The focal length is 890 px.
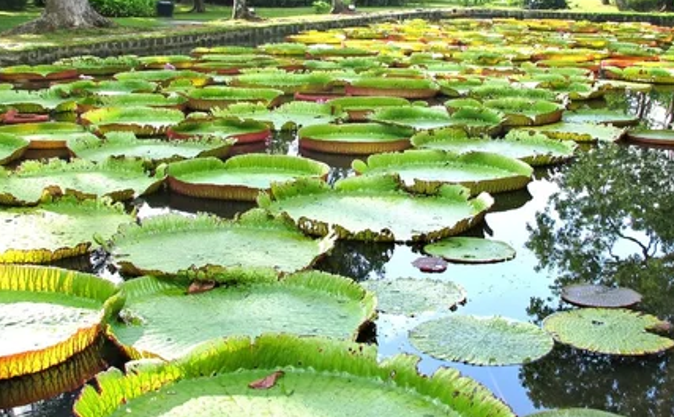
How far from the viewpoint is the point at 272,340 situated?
8.06ft

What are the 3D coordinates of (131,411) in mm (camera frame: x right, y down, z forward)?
(-507, 502, 2213)

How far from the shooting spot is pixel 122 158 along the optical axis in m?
5.02

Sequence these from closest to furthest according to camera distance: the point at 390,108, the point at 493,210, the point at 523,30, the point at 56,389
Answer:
1. the point at 56,389
2. the point at 493,210
3. the point at 390,108
4. the point at 523,30

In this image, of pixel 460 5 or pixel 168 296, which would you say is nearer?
pixel 168 296

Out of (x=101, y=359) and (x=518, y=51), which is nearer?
(x=101, y=359)

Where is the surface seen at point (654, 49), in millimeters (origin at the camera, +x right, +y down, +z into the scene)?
(4667, -2334, 13015)

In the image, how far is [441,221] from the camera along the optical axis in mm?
4075

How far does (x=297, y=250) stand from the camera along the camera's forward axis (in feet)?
11.8

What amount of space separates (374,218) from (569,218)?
43.3 inches

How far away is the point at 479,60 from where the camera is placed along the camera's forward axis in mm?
11092

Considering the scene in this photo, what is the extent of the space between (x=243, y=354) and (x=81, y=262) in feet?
4.87

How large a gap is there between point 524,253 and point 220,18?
1858 centimetres

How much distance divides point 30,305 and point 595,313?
191cm

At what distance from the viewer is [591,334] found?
9.53ft

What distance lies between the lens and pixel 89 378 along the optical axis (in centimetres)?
268

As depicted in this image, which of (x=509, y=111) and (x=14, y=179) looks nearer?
(x=14, y=179)

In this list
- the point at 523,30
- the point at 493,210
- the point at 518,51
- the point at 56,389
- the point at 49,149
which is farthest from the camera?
the point at 523,30

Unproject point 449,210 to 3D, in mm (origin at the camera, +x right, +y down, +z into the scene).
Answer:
(535, 11, 4242)

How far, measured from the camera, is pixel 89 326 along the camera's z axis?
2730mm

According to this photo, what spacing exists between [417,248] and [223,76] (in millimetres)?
5854

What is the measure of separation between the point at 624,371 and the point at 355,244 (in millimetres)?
1523

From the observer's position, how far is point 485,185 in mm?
4814
